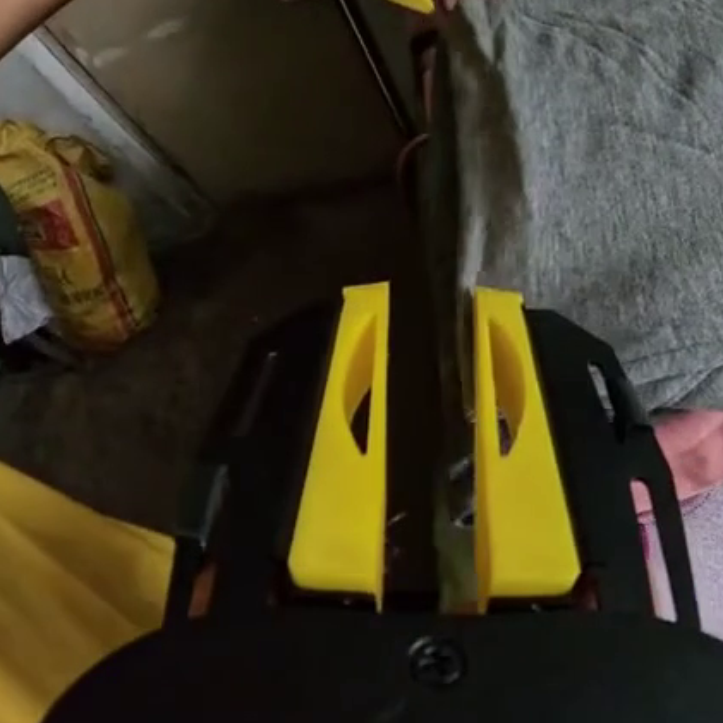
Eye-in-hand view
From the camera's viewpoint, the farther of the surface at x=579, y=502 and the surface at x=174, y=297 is the surface at x=174, y=297.
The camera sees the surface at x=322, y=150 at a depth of 1.23 m.
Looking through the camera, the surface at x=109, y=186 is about 1.16 m away.
